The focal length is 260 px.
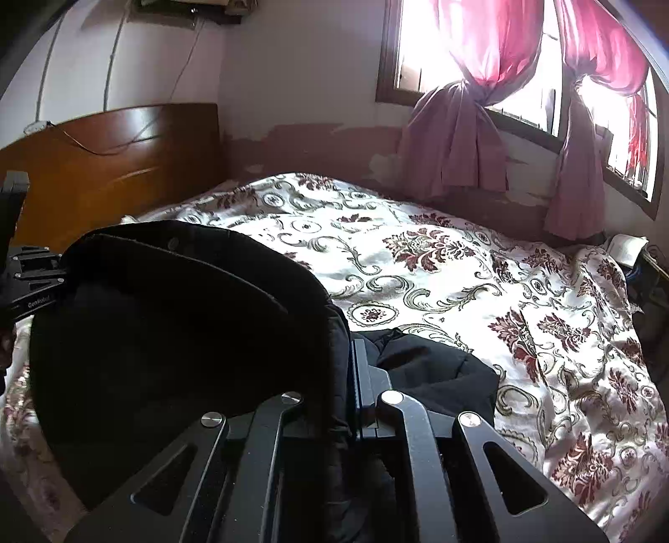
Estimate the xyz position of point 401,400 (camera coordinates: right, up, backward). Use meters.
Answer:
(0.023, -0.042, -0.084)

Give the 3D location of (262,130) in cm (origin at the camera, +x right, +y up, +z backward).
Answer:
(-43.4, 89.1, -127.6)

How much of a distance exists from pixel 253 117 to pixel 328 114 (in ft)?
1.583

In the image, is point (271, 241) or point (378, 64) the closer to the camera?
point (271, 241)

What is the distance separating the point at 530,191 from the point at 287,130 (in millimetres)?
1318

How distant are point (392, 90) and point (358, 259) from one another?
95.9cm

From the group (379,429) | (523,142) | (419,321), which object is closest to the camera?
(379,429)

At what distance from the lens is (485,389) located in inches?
9.51

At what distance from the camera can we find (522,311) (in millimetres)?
562

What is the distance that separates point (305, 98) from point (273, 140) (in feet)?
1.016

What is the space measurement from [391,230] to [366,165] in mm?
702

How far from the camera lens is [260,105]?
1194mm

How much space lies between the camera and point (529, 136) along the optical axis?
808mm

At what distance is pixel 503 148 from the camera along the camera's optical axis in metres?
0.863

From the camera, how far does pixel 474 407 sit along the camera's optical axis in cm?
22.0

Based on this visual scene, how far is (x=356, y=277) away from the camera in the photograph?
0.527 metres

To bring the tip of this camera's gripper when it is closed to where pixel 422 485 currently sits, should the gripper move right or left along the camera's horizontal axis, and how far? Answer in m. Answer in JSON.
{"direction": "right", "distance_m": 0.021}

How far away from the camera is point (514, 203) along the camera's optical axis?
3.239 feet

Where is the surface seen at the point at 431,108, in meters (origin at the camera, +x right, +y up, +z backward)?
(0.416, 0.764, -0.884)

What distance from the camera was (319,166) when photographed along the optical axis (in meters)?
1.282

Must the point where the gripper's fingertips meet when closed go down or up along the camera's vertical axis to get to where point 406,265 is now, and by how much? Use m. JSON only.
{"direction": "up", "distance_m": 0.074}

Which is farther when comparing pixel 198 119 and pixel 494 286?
pixel 198 119

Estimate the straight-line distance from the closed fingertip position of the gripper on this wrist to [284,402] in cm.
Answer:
4.8

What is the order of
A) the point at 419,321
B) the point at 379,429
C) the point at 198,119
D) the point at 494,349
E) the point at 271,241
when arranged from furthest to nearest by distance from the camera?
the point at 198,119 > the point at 271,241 > the point at 419,321 > the point at 494,349 > the point at 379,429

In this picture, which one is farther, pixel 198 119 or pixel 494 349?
pixel 198 119

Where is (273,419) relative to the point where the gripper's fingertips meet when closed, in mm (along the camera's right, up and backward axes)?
(-22, -9, 53)

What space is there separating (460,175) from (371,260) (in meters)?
0.724
